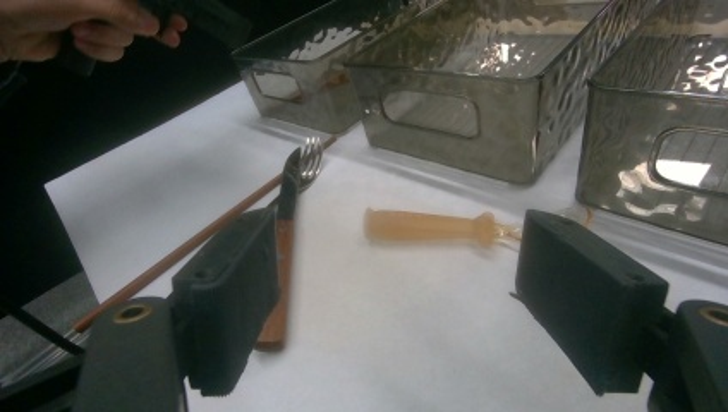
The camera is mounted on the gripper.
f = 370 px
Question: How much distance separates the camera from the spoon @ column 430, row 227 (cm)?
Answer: about 22.9 centimetres

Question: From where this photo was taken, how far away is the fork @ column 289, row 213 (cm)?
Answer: about 27.8 centimetres

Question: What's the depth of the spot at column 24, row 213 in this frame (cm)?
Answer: about 106.2 centimetres

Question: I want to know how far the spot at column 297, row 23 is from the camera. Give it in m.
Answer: about 0.457 metres

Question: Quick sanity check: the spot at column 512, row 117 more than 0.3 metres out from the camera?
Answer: nope

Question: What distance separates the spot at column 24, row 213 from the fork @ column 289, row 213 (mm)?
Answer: about 1206 millimetres

